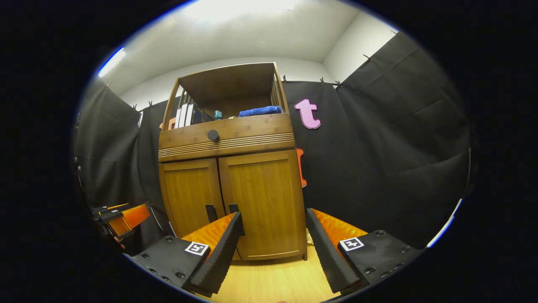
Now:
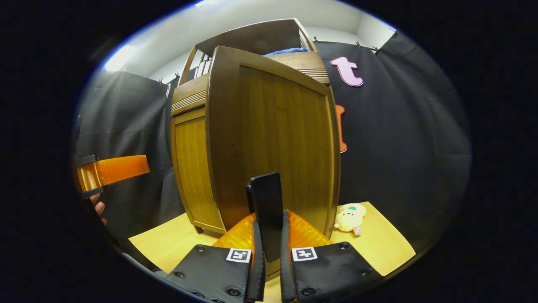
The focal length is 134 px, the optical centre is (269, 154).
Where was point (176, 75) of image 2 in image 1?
[150, 104]
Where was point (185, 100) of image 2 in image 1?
[174, 149]
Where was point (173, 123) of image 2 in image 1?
[162, 168]
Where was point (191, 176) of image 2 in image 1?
[182, 211]
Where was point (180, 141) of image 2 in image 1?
[170, 183]
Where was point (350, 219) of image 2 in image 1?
hidden
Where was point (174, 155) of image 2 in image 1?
[165, 194]
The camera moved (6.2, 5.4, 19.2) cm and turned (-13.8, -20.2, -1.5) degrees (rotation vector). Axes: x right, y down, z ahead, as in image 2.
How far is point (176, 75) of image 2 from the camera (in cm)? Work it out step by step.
Same point in image 1: (150, 104)
Lens distortion: too large to triangulate
Estimated depth ≈ 78.4 cm
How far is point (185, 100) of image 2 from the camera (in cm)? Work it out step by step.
Same point in image 1: (174, 149)
Lens distortion: too large to triangulate
Estimated depth ≈ 34.7 cm
